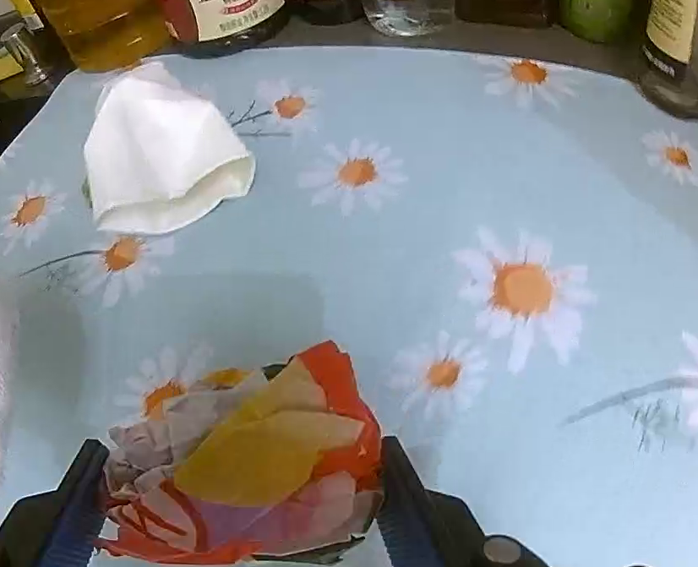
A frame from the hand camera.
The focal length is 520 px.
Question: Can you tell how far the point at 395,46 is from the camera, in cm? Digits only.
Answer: 32.4

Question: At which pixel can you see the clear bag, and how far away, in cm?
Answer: not in this picture

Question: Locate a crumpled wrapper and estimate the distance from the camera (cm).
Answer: 249,446, 8.4 centimeters

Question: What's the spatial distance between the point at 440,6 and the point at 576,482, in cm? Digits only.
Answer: 29.2

